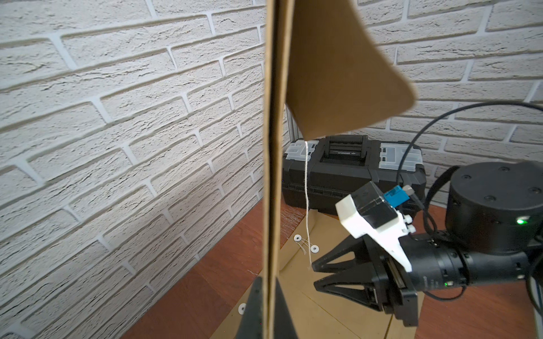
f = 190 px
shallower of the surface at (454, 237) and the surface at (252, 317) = the surface at (252, 317)
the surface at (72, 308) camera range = 41 cm
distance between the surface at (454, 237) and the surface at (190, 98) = 56 cm
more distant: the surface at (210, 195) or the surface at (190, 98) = the surface at (210, 195)
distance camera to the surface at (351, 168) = 55 cm
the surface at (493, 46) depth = 42 cm
